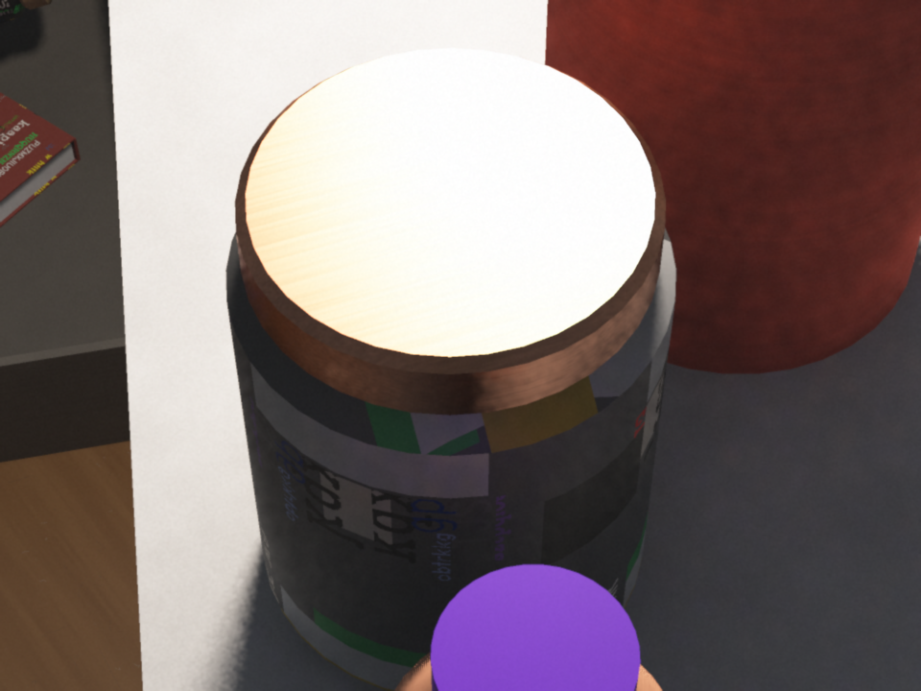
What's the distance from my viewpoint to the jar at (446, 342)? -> 328mm
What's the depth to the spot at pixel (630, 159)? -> 352mm
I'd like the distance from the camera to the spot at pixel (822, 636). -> 421mm
